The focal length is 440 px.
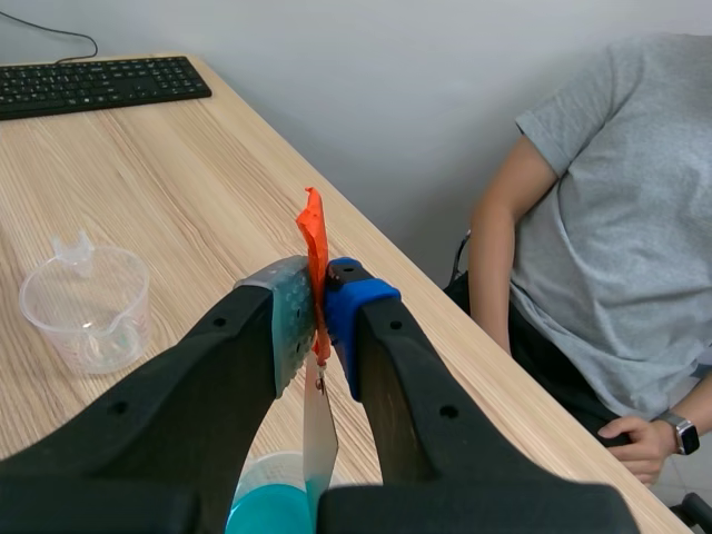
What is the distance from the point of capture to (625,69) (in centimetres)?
66.7

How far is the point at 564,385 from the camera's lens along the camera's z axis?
0.720 metres

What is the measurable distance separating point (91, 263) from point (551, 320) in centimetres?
65.1

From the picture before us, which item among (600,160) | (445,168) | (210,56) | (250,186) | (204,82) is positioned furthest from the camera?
(445,168)

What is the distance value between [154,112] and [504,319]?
2.139 feet

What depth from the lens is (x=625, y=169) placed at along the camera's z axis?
0.661 meters

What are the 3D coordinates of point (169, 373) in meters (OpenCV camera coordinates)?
(-0.031, 0.018, 0.071)

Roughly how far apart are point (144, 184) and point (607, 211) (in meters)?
0.685

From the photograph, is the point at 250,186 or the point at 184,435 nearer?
the point at 184,435

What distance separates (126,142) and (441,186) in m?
0.667

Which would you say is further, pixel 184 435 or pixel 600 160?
pixel 600 160

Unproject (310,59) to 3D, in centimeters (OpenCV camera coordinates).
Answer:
(-9.8, -39.4, 83.0)

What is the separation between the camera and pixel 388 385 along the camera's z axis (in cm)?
8.0

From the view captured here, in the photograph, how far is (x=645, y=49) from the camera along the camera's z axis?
662 millimetres

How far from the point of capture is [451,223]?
110.8 centimetres

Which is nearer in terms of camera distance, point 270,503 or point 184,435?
point 184,435

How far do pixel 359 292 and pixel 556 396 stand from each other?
2.376 ft

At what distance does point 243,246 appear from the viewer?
1.766 ft

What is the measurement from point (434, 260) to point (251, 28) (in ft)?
2.341

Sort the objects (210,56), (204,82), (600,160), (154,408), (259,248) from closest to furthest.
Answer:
(154,408) < (259,248) < (600,160) < (204,82) < (210,56)

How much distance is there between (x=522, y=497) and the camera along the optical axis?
0.146 feet

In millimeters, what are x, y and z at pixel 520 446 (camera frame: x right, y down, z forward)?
(163, 187, 445)

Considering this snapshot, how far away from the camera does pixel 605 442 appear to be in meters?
0.663
